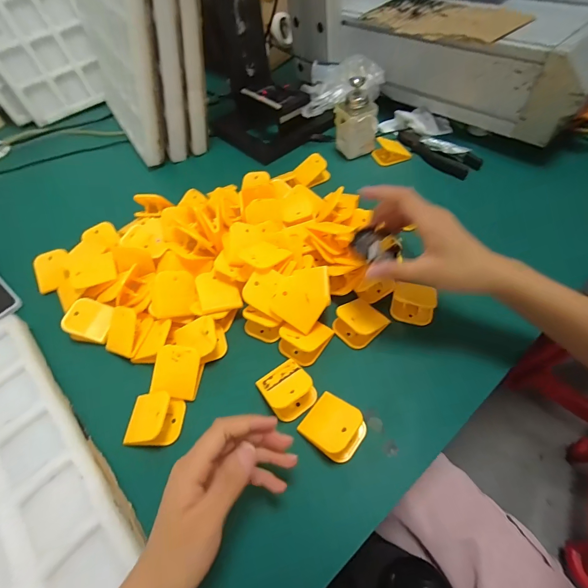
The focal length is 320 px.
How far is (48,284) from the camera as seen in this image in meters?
0.456

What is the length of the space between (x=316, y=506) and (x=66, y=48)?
1.006 m

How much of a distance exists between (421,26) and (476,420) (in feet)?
3.270

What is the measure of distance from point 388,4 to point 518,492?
1207mm

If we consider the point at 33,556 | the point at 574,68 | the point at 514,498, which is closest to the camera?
the point at 33,556

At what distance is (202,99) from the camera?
1.853ft

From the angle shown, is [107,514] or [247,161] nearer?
[107,514]

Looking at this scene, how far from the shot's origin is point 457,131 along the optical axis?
23.21 inches

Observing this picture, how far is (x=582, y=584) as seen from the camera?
735 mm

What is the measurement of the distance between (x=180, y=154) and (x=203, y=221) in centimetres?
29.0

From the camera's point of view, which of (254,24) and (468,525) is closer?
(468,525)

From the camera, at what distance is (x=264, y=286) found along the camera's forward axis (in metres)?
0.363

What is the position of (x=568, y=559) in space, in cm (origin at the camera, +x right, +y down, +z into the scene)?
(64.8, 62.5, 76.5)

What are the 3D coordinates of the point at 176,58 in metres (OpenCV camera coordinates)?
(-0.186, -0.371, 0.511)

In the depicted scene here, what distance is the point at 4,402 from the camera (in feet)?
1.146

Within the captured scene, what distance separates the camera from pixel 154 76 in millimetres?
521

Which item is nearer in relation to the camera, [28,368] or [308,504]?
[308,504]

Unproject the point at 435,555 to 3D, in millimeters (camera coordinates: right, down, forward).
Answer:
(159, 293, 364)

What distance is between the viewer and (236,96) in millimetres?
636

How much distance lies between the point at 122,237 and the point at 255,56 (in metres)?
0.425

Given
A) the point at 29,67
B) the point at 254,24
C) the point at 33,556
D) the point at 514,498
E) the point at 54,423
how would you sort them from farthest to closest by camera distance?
the point at 514,498 → the point at 29,67 → the point at 254,24 → the point at 54,423 → the point at 33,556

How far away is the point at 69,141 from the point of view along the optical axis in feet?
2.311

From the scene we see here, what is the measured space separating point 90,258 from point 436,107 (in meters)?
0.637
